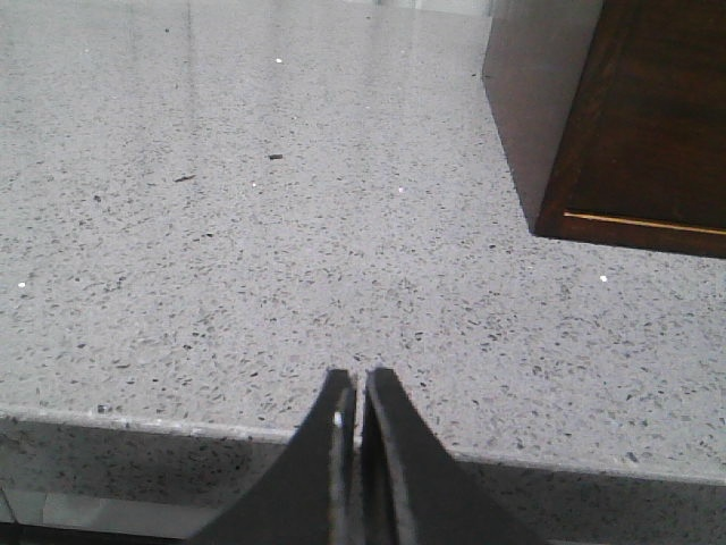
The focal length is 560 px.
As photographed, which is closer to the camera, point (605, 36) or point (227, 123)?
point (605, 36)

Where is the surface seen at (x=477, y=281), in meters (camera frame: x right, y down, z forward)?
(0.048, 0.013, 0.238)

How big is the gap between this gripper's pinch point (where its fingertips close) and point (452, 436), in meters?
0.069

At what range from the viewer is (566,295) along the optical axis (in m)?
0.234

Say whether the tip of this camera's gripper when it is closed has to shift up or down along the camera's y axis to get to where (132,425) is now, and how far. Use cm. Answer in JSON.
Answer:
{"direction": "down", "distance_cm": 2.0}

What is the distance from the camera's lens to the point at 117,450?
0.172 m

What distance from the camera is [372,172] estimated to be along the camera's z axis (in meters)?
0.312

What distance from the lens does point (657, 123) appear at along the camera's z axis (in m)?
0.230

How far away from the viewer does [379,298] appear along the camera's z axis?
0.736ft

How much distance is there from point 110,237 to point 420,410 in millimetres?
153

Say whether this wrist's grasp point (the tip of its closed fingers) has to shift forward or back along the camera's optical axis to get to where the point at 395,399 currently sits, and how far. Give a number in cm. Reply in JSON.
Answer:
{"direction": "back", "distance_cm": 1.8}

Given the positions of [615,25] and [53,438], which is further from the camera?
[615,25]

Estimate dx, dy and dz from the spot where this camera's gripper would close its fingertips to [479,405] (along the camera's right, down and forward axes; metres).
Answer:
(0.038, 0.018, 0.068)

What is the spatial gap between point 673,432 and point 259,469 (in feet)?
0.434

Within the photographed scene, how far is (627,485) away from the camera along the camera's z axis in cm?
17.1

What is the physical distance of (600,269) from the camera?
0.824 ft

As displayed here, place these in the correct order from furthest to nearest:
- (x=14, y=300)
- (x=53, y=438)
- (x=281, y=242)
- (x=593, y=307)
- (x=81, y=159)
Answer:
(x=81, y=159)
(x=281, y=242)
(x=593, y=307)
(x=14, y=300)
(x=53, y=438)

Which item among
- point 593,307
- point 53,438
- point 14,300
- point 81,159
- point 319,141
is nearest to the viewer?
point 53,438

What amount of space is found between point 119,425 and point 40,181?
0.162 m

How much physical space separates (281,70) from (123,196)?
0.212 metres

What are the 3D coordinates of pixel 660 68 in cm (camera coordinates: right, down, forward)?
(11.4, -7.0, 21.8)

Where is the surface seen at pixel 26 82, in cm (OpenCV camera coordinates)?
(-22.6, -11.2, 37.9)

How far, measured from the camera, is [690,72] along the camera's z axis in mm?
217

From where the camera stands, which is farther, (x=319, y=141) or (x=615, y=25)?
(x=319, y=141)

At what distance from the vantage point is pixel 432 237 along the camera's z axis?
0.861 feet

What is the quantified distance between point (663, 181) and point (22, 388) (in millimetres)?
256

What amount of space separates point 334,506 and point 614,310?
7.61 inches
